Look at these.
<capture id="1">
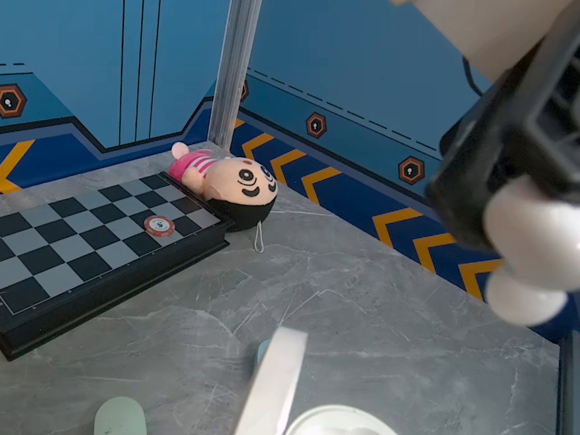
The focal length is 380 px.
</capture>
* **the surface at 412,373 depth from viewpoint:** 46.6 centimeters
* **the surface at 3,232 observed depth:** 37.3 centimeters
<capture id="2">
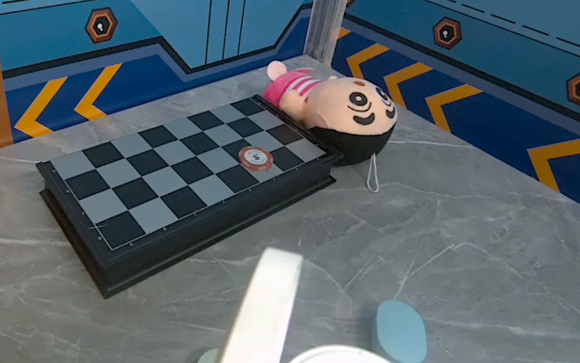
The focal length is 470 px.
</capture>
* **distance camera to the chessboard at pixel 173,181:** 48.2 centimeters
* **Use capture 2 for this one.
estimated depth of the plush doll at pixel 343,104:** 58.2 centimeters
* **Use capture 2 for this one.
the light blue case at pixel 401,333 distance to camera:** 42.0 centimeters
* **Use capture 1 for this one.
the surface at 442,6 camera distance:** 15.6 centimeters
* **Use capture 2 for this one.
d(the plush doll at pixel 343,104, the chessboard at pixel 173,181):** 22.8 centimeters
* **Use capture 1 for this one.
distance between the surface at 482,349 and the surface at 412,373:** 13.8 centimeters
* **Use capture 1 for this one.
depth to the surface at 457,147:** 9.9 centimeters
